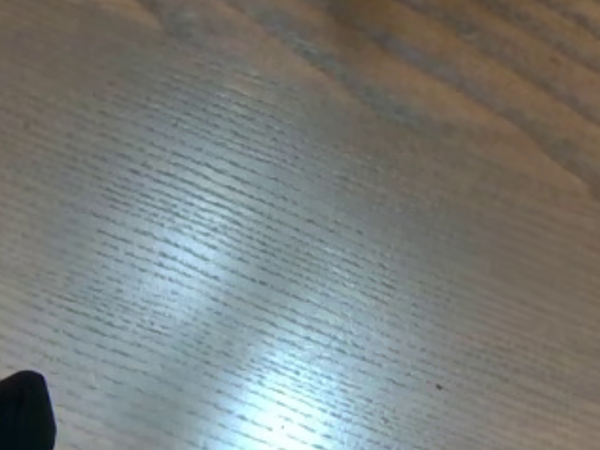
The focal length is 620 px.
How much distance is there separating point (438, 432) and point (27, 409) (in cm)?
19.2

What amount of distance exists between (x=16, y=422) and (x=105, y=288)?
15.5 cm

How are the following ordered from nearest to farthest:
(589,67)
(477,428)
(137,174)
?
(589,67), (137,174), (477,428)

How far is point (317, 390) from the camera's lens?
9.94 inches

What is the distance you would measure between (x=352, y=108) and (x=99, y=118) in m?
0.09

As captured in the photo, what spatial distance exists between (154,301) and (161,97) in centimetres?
8.0

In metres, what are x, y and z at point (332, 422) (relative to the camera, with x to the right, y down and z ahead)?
(0.014, 0.081, 0.257)

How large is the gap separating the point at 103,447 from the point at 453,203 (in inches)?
7.07

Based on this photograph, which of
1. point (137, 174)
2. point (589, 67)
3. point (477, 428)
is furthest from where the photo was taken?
point (477, 428)

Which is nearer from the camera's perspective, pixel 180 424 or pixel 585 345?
pixel 585 345

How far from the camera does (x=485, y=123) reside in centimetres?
21.1

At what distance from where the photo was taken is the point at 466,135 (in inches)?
8.37

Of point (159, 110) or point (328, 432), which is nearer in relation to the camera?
point (159, 110)

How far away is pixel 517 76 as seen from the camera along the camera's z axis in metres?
0.20

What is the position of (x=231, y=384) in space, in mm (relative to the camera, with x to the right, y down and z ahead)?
(-27, 64, 255)

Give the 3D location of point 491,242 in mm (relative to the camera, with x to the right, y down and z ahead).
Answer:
(71, 7, 225)

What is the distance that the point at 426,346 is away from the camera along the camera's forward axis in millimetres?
242

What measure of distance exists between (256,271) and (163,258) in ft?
0.12

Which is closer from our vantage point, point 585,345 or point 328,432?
point 585,345

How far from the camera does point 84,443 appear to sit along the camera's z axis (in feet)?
0.89

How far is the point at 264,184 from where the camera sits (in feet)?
0.74

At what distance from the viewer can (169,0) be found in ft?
0.68

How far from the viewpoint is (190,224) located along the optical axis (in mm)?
234
